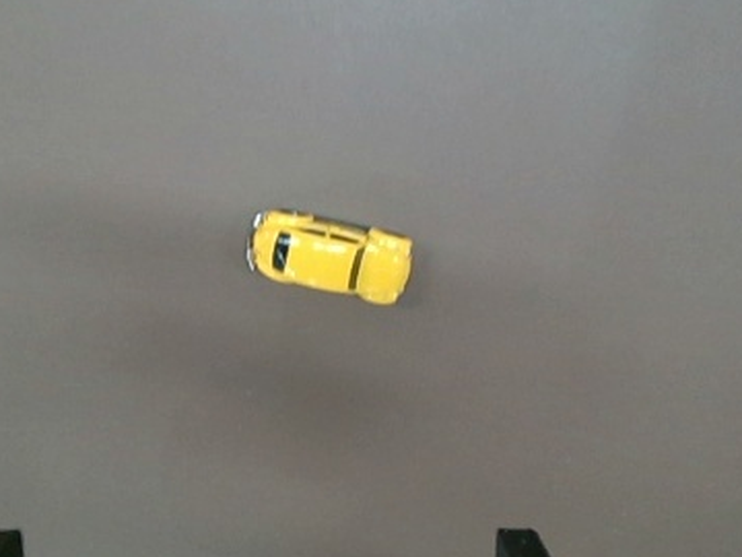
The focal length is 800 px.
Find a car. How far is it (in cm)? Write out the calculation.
Location: (332, 256)
Edge pixels: (249, 238), (410, 273)
Size in the image = √((410 - 249)² + (273 - 238)²) = 165 px
True size ≈ 10.9 cm
Depth = focal length · true size / size in the image = 800 · 10.9 / 165 = 52.8 cm
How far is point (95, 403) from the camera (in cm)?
57.7
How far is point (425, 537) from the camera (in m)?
0.594
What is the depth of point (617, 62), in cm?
51.1
